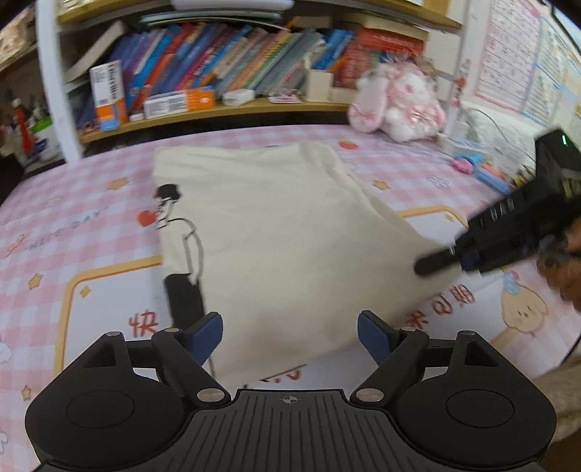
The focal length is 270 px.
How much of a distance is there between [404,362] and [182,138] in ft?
1.694

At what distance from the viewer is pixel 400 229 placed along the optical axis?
0.892 ft

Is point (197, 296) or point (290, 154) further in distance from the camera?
point (290, 154)

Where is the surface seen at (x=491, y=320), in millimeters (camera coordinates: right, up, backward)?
(208, -72, -219)

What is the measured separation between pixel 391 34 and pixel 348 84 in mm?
200

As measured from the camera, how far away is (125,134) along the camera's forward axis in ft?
1.552

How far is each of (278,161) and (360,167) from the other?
14.1 centimetres

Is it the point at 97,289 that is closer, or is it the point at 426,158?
the point at 97,289

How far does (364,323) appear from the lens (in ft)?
0.423

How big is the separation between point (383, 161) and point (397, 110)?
0.148m

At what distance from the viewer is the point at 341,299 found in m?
0.227

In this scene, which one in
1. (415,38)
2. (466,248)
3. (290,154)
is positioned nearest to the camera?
(466,248)

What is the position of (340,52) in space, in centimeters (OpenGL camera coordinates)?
(11.3, 45.2, -49.5)

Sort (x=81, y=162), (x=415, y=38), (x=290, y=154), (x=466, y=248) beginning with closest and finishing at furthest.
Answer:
(x=466, y=248), (x=290, y=154), (x=81, y=162), (x=415, y=38)

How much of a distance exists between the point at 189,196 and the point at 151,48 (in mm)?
410

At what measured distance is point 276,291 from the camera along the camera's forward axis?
0.230 meters

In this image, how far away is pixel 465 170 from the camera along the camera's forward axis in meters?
0.443

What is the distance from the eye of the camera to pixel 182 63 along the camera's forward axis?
0.436 meters

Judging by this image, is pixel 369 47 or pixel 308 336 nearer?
pixel 308 336

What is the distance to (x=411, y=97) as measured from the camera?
1.487ft

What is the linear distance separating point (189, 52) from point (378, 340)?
60.2 cm

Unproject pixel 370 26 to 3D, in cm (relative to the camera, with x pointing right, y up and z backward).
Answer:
(18.4, 52.1, -45.2)

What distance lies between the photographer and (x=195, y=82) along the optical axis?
1.561 feet
